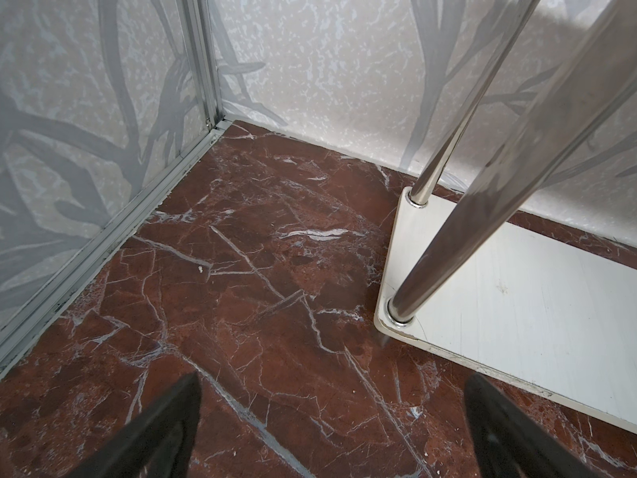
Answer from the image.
Check the photo: how much farther is the point at (x=20, y=233) than the point at (x=611, y=95)? I need it in m. -> That's about 0.227 m.
How far is the point at (x=415, y=113) from where the picture was taken? I need it in m. -> Its depth is about 0.450 m.
What's the depth to the point at (x=182, y=184)? I need it in m. -> Approximately 0.407 m.
